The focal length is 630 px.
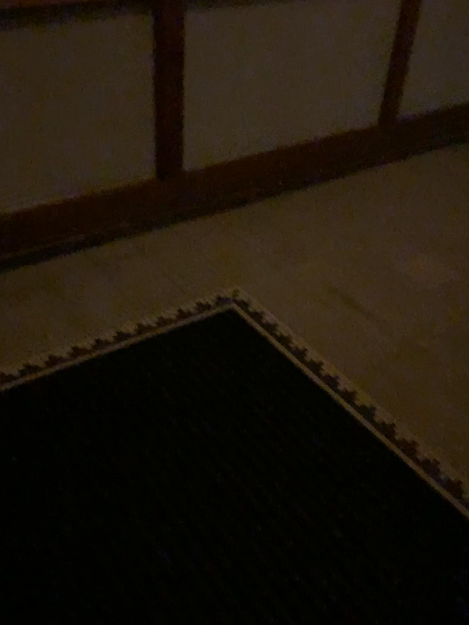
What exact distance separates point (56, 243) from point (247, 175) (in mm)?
948

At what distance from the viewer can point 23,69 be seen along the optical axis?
206cm

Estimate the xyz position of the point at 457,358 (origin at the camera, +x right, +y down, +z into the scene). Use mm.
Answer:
(731, 150, 2078)

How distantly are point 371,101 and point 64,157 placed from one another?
63.1 inches

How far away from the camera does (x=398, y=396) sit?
6.30 feet

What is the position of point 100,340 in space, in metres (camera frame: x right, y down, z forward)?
(-0.44, 0.09, 2.03)

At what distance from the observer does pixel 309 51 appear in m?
2.75

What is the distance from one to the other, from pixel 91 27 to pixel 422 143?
6.56 feet

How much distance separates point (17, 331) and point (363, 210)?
163cm

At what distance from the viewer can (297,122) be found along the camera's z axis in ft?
9.61

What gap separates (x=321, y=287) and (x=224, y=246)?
457 mm

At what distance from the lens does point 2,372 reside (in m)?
1.88

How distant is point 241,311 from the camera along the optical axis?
7.25 ft

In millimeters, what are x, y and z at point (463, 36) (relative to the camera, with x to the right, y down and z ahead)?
(1195, -1441, 3334)

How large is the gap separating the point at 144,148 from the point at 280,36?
2.44 ft

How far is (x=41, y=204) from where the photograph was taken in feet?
7.70

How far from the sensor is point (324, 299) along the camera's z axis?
2.29 metres

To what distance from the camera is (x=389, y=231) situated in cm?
274
